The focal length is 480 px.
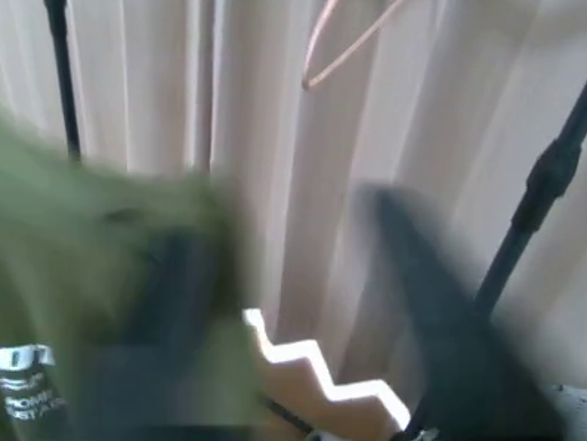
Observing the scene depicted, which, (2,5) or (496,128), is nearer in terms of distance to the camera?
(496,128)

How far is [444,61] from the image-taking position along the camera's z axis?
2.244 feet

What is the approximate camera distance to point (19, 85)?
1061 mm

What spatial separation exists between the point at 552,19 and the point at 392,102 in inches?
8.94

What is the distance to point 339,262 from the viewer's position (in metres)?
0.992

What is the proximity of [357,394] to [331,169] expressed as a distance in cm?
52.0

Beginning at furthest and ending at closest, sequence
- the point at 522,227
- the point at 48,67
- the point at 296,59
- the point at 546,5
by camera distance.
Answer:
the point at 48,67
the point at 296,59
the point at 546,5
the point at 522,227

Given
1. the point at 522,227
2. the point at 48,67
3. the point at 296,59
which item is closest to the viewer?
the point at 522,227

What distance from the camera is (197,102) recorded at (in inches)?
35.30

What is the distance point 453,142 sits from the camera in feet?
2.441

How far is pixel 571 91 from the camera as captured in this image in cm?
64.1

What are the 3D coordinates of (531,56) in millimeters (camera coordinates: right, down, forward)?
(304, -210, 638)

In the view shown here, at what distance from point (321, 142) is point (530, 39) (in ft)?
1.110

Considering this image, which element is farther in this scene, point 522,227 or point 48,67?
point 48,67

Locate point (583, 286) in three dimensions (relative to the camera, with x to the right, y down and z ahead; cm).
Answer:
(45.6, 10.4, 79.8)

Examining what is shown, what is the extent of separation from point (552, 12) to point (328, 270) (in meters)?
0.597

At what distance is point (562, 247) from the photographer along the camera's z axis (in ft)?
2.532

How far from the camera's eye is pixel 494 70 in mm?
665

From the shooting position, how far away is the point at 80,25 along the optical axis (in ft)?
2.968

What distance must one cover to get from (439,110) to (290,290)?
0.521 metres

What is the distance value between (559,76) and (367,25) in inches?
10.23

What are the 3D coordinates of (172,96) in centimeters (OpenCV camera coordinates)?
(-23.6, -23.9, 91.3)

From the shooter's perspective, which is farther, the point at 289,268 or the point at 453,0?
the point at 289,268
